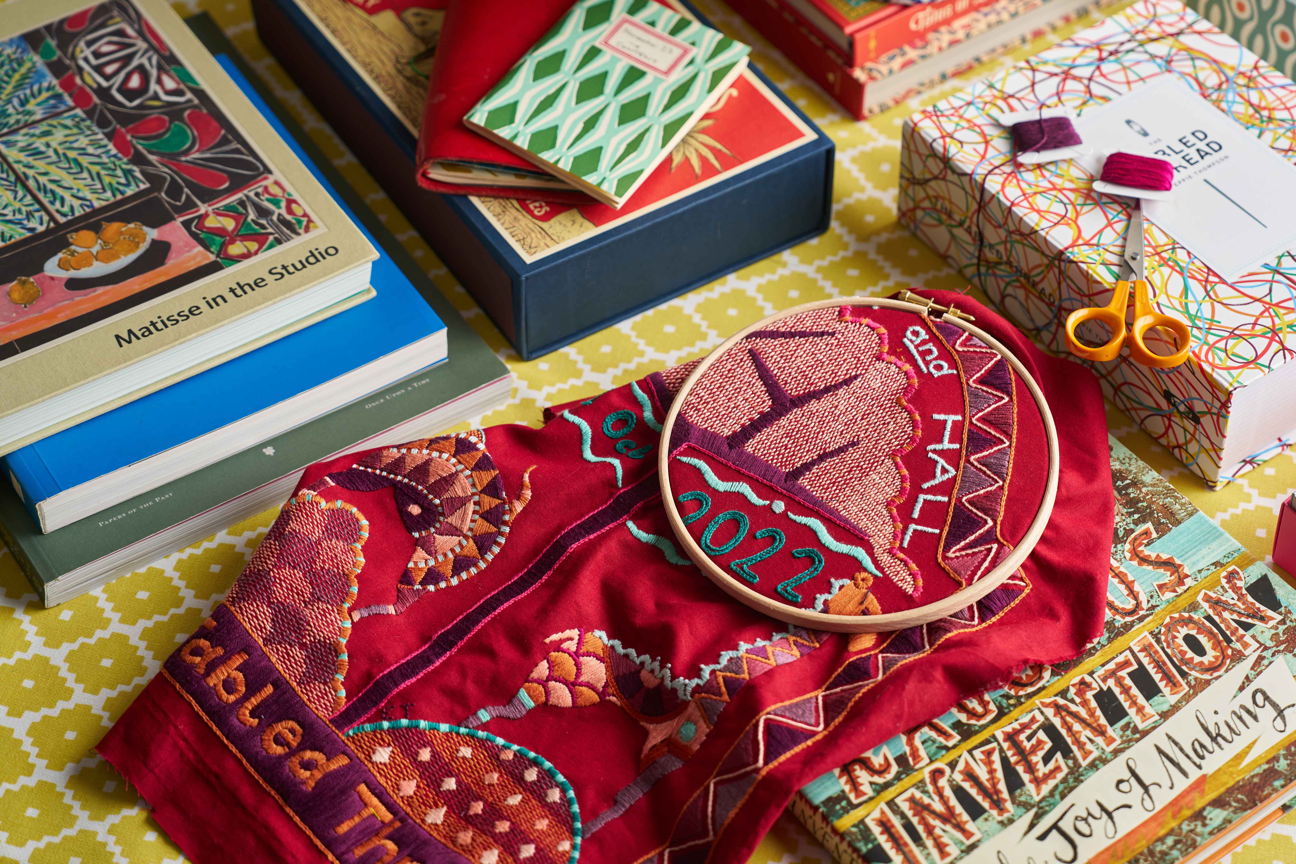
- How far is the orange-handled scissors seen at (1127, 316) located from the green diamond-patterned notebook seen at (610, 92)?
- about 0.33 m
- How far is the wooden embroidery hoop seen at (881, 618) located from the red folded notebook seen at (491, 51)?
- about 0.43 m
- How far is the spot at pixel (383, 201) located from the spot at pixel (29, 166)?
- about 0.22 m
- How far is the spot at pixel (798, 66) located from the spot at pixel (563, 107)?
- about 0.23 m
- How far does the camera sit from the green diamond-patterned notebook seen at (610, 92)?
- about 1.23 m
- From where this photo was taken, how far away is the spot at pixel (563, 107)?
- about 1.21 m
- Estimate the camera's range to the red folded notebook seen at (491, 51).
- about 1.24 m
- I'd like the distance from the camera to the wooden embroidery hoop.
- about 1.04 m
